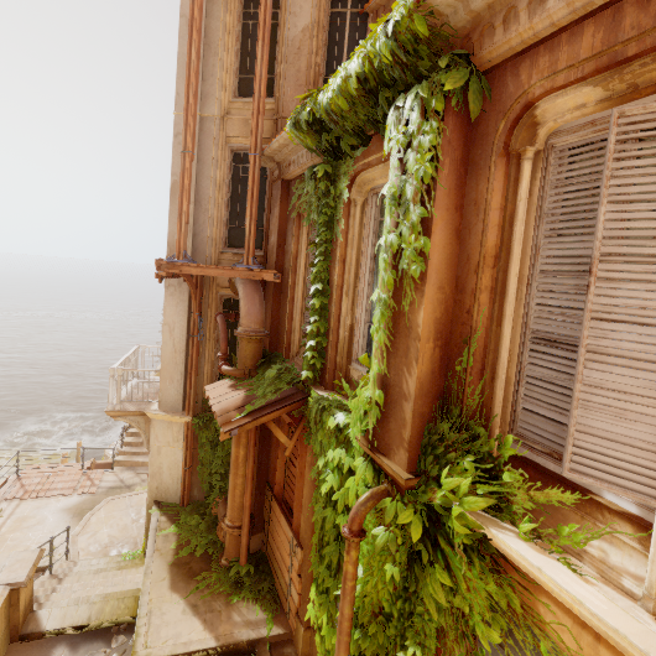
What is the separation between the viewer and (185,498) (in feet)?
34.8

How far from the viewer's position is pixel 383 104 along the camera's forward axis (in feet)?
14.4

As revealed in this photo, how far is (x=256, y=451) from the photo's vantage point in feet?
29.8

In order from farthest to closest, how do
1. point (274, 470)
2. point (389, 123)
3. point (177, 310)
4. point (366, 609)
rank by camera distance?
point (177, 310) → point (274, 470) → point (366, 609) → point (389, 123)

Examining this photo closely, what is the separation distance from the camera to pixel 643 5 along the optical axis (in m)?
2.46

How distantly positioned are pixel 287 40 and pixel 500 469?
10.2 meters

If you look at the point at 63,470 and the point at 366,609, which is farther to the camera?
the point at 63,470

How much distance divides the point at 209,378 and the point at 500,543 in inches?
341

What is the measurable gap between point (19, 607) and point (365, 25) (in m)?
13.9

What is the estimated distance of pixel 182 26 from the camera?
9.23m

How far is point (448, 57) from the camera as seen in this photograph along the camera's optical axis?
3430mm

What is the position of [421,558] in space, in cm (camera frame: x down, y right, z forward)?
(229, 92, 416)

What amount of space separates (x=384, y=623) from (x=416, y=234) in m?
4.11

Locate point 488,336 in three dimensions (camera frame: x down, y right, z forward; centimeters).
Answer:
(6, 145, 369)

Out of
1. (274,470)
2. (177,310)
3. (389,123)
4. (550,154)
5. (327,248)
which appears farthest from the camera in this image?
(177,310)

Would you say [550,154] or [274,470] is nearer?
[550,154]

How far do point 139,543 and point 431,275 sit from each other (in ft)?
41.8

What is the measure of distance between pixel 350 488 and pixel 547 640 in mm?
2358

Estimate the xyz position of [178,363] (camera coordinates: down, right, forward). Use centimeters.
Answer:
(90, -395, 1036)

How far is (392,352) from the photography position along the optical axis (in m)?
4.29

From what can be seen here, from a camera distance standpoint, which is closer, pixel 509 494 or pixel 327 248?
pixel 509 494

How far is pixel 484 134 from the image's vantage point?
3609 millimetres

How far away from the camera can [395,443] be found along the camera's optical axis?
4223 millimetres
